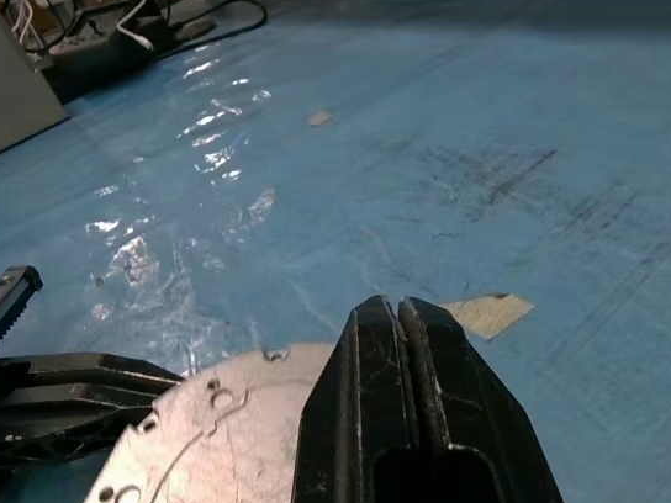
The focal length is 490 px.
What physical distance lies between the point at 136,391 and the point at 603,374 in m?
0.150

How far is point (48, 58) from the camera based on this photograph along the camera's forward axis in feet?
2.067

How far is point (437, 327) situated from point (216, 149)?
0.347m

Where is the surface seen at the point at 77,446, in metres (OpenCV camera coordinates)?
(-0.081, 0.062, 0.151)

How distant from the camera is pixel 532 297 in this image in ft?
0.613

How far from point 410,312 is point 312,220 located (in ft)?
0.621

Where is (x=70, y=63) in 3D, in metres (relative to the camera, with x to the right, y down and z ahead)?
(-0.348, -0.248, 0.643)

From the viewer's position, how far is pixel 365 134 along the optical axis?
1.114 feet

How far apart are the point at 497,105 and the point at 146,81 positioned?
0.521m

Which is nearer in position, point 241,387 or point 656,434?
point 241,387

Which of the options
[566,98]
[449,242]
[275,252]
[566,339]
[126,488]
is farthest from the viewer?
[566,98]

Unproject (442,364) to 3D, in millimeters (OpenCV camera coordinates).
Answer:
(16, 16, 71)

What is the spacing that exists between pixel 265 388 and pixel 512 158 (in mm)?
212

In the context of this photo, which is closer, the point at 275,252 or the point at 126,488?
the point at 126,488

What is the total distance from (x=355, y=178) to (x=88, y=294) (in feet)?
0.550

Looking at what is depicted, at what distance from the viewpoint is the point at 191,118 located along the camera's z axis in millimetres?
478

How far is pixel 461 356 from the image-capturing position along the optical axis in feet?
0.239

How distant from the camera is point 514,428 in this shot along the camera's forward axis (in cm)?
6.4

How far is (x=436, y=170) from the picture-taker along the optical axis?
0.279 meters

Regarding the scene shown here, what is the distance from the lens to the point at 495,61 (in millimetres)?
383

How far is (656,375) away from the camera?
149 mm

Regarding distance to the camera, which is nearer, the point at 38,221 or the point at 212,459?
the point at 212,459

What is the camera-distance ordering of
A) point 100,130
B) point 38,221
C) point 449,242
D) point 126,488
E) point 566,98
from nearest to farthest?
point 126,488, point 449,242, point 566,98, point 38,221, point 100,130
